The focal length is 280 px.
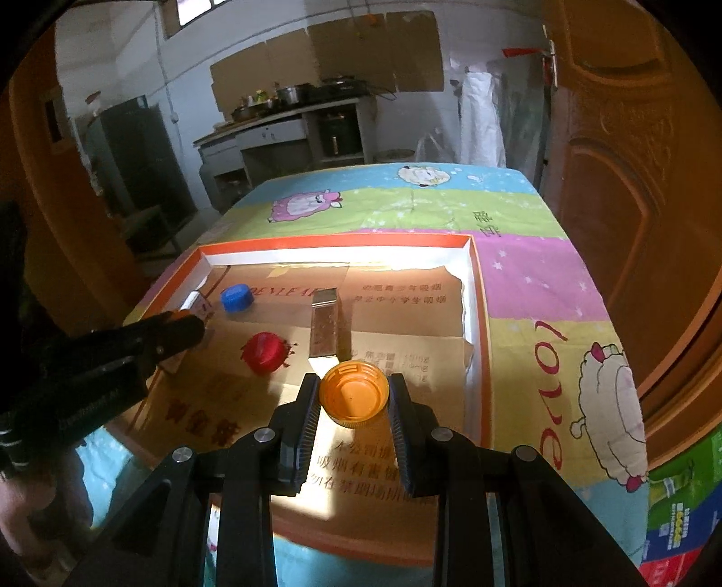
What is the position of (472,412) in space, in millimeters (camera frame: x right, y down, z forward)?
(66, 58, 140)

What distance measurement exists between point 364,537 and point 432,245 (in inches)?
8.53

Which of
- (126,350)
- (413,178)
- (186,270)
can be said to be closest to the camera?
(126,350)

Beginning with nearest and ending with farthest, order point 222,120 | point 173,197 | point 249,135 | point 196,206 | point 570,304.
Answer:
1. point 570,304
2. point 249,135
3. point 222,120
4. point 173,197
5. point 196,206

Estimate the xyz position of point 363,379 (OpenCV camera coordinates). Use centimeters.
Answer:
(0.3, 3.1, 12.0)

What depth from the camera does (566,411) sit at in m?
0.131

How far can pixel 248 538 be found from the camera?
4.0 centimetres

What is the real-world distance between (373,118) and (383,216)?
1703 millimetres

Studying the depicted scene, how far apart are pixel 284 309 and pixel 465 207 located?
0.836ft

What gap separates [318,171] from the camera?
51.4 cm

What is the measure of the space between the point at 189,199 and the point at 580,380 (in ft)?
10.389

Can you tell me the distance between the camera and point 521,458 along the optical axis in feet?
0.205

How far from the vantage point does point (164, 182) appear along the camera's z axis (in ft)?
6.692

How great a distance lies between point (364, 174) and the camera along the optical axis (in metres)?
0.449

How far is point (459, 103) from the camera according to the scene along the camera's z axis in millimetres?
1330

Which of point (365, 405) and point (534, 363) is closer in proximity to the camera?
point (365, 405)

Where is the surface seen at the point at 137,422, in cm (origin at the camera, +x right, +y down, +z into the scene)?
(-18.7, 9.6, 16.9)

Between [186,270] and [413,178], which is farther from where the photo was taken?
[413,178]

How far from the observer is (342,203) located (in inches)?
14.59

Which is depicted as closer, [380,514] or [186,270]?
[380,514]

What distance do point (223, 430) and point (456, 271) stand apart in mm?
217

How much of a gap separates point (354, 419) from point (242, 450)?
0.052m

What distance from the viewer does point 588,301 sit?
18.5 cm
